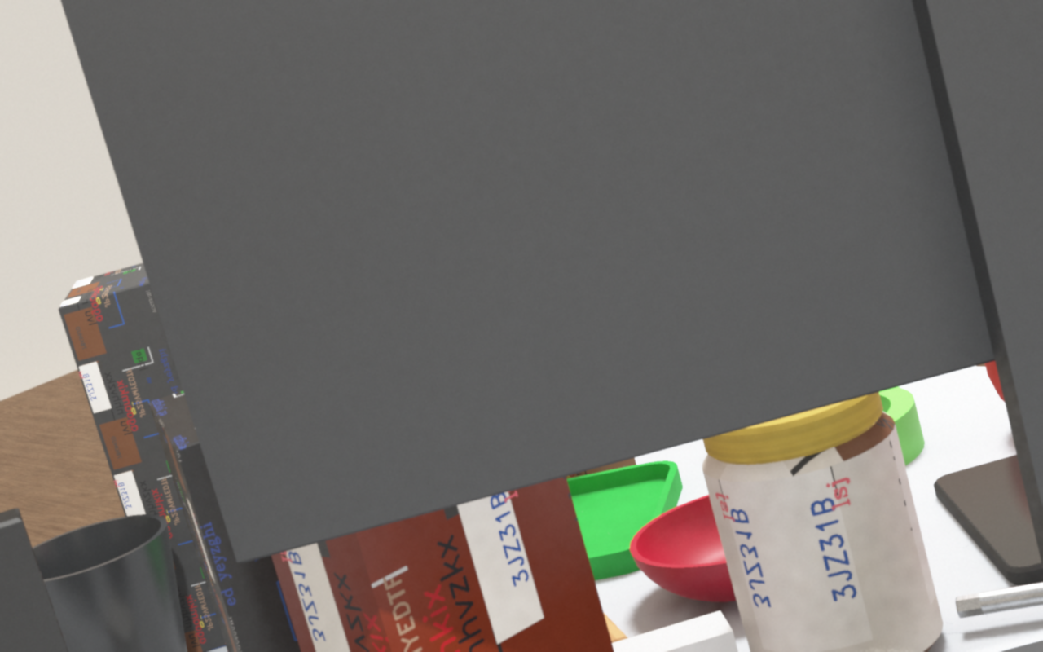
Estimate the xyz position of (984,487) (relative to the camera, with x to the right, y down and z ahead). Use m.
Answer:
(0.214, 0.075, 1.046)

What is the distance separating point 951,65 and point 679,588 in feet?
1.195

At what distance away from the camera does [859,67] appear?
0.726m

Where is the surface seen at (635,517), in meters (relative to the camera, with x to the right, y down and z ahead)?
(0.058, 0.098, 1.157)

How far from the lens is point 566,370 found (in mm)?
744

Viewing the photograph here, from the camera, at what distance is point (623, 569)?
1.087 metres

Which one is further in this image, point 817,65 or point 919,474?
point 919,474

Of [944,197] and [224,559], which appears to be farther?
[224,559]

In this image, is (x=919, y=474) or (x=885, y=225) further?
(x=919, y=474)

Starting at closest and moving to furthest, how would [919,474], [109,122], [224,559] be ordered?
[109,122]
[224,559]
[919,474]

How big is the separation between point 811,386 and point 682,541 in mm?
327

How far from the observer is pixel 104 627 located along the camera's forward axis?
1053mm

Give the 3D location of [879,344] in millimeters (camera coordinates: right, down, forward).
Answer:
(118, 6, 746)

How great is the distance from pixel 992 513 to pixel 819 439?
17.9cm

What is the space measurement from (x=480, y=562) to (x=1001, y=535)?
10.82 inches

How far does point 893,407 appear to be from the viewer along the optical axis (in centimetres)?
114.9

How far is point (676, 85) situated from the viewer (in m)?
0.725

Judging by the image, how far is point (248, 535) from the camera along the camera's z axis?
753 mm

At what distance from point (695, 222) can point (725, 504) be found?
0.609ft

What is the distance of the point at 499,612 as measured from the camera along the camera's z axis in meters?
0.827

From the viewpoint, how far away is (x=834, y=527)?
2.853ft

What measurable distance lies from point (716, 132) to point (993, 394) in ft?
1.708

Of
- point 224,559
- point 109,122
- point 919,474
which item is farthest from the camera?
point 919,474
